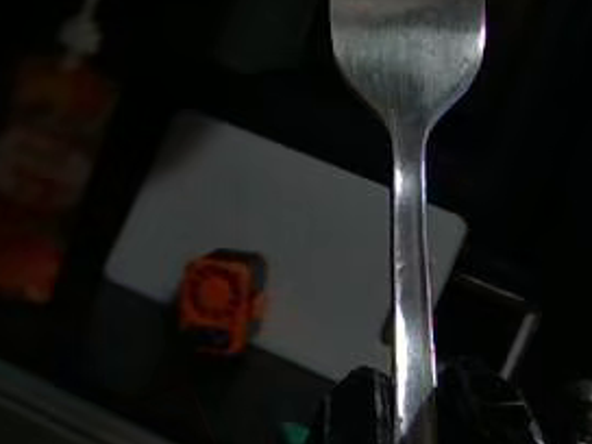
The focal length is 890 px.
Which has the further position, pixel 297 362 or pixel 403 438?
pixel 297 362

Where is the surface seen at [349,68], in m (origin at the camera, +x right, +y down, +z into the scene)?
(0.008, -0.023, 0.135)

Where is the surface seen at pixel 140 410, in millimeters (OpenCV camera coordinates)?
(-116, 141, 670)

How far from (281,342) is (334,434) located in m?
0.77

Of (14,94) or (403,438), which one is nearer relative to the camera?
(403,438)

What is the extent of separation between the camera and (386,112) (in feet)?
0.43

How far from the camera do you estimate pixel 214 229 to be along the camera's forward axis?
871 mm

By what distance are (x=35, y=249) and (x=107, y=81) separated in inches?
5.90

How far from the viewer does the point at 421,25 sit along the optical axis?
0.459 ft

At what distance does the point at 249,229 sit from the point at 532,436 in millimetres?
782

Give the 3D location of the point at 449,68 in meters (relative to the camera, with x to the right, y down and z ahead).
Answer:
(0.024, -0.024, 0.139)

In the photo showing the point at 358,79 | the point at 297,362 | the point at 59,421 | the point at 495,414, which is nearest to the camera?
the point at 495,414

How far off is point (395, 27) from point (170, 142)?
76.5 centimetres

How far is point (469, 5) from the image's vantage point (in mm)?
145

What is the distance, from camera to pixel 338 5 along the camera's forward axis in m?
0.13

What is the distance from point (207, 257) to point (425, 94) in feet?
2.17

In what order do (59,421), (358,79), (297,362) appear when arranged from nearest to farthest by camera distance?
1. (358,79)
2. (59,421)
3. (297,362)

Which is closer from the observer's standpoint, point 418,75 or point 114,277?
point 418,75

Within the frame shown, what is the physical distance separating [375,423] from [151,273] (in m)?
0.81

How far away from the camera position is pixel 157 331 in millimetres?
811

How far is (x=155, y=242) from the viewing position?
0.88m

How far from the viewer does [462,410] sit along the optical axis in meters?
0.09

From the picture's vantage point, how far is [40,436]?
25.13 inches
